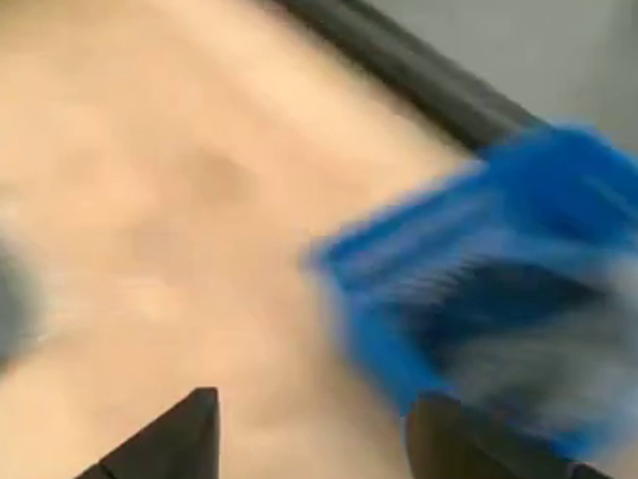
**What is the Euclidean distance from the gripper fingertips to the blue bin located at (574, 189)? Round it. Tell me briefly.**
The blue bin located at (574, 189) is located 22 cm from the end effector's fingertips.

